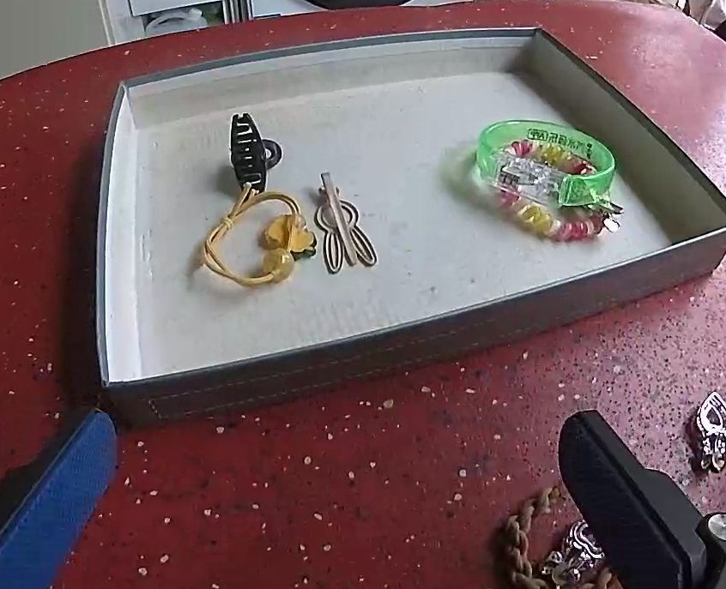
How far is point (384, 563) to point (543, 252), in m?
0.157m.
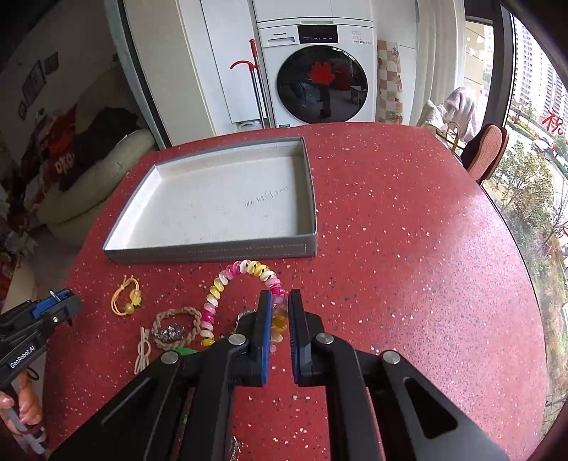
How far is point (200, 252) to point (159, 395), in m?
0.195m.
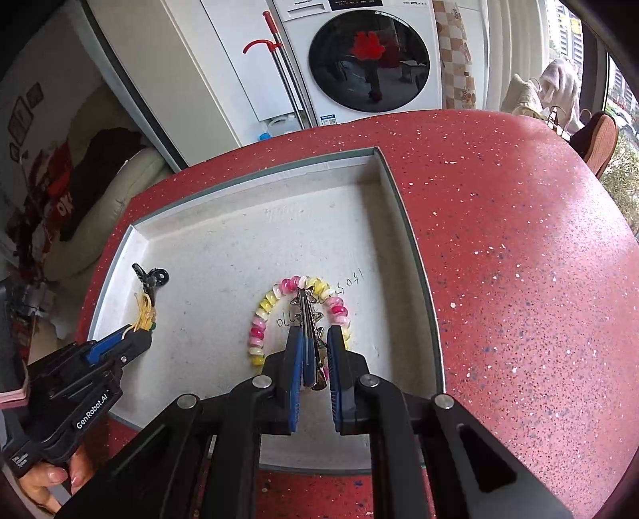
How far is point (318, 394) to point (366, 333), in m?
0.045m.
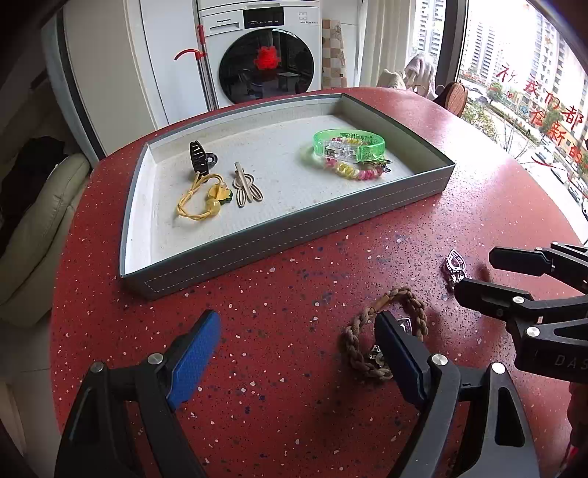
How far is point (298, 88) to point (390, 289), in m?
1.272m.
